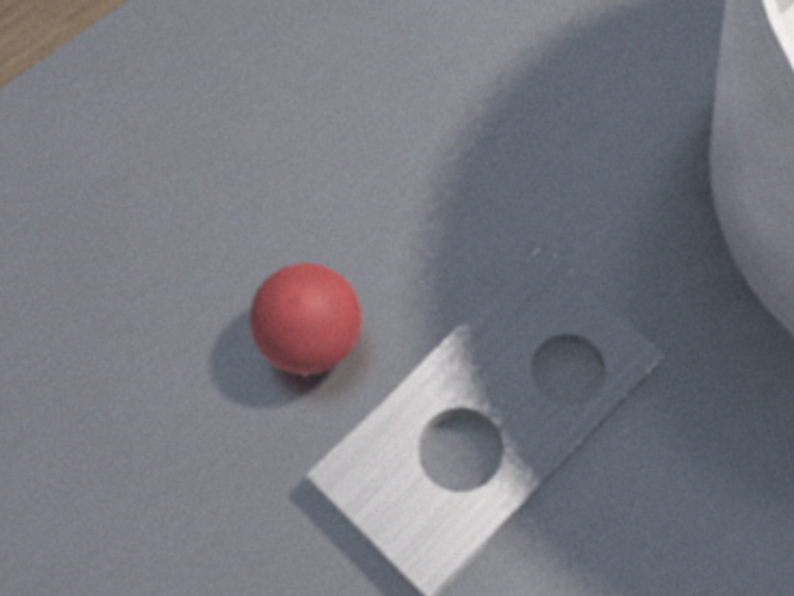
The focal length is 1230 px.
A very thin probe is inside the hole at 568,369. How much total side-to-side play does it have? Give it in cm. 2.7
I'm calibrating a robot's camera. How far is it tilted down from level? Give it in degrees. 71
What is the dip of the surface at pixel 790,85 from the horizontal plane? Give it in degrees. 86
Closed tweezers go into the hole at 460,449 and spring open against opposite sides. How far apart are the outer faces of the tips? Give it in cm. 3.0
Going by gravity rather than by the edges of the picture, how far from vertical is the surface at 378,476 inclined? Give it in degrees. 90
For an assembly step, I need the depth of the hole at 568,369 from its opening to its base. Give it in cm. 1.0
